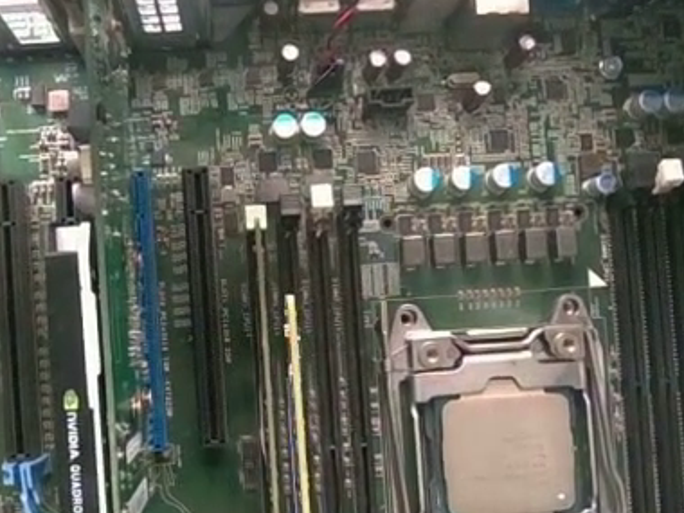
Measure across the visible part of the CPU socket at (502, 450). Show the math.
Physical span ≈ 7.6 cm
Edge pixels: (386, 462), (612, 439)
Apparent span = √((612 - 386)² + (462 - 439)²) = 227 px
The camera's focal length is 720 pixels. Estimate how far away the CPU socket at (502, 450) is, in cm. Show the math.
Depth = focal length · physical span / apparent span = 720 · 7.6 / 227 = 24.1 cm
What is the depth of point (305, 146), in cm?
24.0
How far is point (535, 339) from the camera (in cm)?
23.9
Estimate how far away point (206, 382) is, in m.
0.228
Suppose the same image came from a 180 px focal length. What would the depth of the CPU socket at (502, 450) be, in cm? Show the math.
Depth = focal length · physical span / apparent span = 180 · 7.6 / 227 = 6.0 cm
